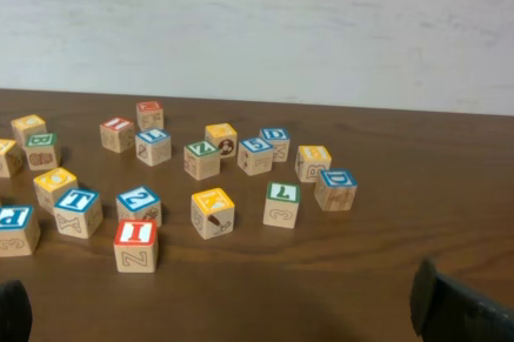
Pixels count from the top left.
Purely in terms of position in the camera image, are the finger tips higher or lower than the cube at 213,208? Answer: In the camera image, the finger tips appear lower than the cube at 213,208.
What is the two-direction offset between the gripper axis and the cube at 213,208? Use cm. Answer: The gripper should go 0.4 cm left and 9.3 cm down.
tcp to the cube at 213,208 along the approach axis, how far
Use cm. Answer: It's 21.5 cm.
